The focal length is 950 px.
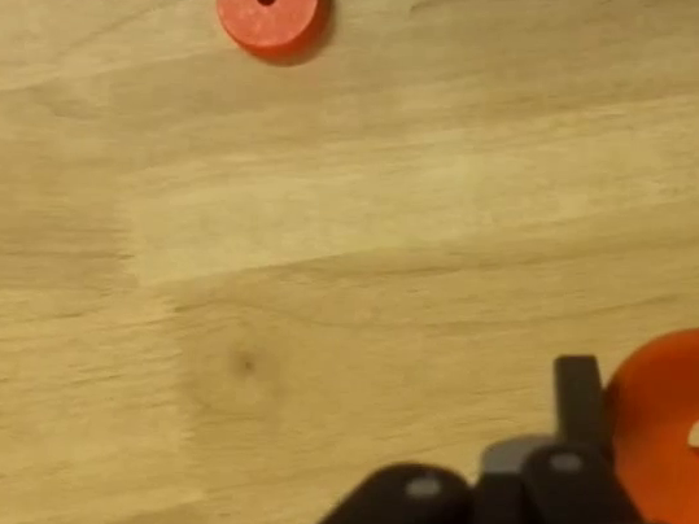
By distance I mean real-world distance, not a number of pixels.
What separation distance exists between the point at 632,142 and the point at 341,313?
0.113 meters

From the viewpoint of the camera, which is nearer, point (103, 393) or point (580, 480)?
point (580, 480)

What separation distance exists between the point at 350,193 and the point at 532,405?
94 mm

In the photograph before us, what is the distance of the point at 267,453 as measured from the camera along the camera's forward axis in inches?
13.05

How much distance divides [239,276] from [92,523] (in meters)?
0.099

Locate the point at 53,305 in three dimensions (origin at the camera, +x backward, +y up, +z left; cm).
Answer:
(-35.7, -1.6, 10.1)

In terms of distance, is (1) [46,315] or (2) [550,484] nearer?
(2) [550,484]

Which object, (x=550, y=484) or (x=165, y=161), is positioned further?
(x=165, y=161)

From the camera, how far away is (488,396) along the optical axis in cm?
31.2

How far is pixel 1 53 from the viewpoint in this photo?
0.370 meters

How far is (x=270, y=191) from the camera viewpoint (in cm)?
33.9

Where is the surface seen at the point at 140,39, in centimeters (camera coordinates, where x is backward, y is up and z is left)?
(-35.6, 7.7, 7.0)

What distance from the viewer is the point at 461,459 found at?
1.026 feet

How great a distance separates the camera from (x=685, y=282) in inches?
11.69

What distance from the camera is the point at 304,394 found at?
12.98 inches

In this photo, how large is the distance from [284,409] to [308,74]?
0.115 metres

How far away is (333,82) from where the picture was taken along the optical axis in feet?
1.100

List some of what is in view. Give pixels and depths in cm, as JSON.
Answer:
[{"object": "redder disc", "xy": [288, 22], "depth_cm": 33.1}]
